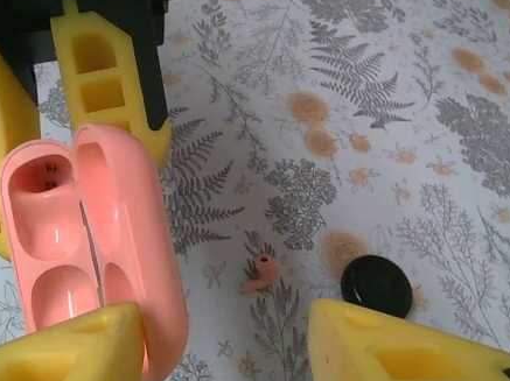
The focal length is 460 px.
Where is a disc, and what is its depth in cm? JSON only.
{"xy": [378, 284], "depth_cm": 30.4}
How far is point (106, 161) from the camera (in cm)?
9.9
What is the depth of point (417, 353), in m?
0.071
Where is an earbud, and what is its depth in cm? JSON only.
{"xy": [264, 272], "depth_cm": 30.4}
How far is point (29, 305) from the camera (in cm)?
10.4
